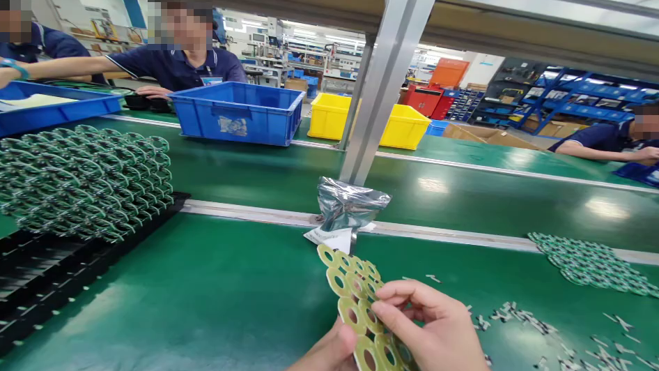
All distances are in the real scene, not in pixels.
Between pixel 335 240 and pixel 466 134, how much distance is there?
1.541 meters

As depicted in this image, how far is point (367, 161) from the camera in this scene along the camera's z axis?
31.3 cm

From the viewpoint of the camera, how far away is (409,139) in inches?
33.11

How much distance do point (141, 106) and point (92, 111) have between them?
0.167 meters

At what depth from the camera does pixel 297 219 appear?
456mm

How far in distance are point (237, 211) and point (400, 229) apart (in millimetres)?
334

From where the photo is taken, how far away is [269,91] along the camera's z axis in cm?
97.2

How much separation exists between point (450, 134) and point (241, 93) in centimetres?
144.7

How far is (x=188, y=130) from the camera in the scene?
2.285 ft

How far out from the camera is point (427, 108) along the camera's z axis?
4.810 meters

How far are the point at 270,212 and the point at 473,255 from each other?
0.413 metres

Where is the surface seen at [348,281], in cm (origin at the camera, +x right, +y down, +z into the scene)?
(2.1, 12.9, 24.1)

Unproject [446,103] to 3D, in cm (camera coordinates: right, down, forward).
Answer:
(278.3, -257.5, 476.4)

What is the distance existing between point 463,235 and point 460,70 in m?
5.535

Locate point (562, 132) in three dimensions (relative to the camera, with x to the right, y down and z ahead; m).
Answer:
(5.910, -1.768, 4.995)

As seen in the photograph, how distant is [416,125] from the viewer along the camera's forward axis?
81.1 centimetres

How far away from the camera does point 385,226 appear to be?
473 millimetres

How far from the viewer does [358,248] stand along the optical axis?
1.345ft
